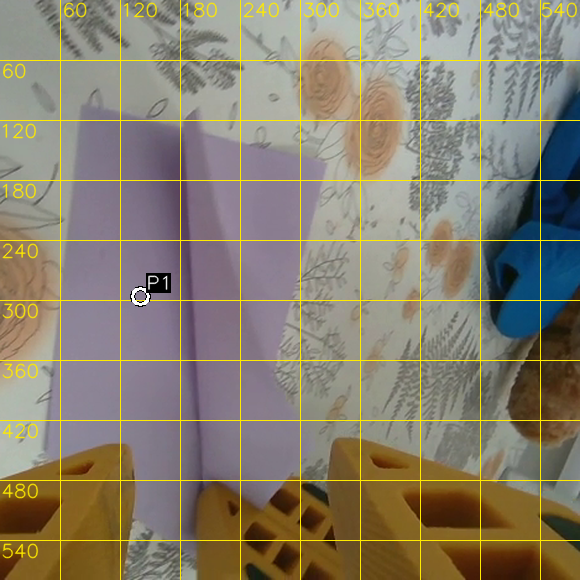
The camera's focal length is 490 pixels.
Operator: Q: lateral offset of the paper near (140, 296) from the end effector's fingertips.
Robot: Left by 28 millimeters
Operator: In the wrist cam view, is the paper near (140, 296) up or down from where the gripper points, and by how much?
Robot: Up by 2 millimeters
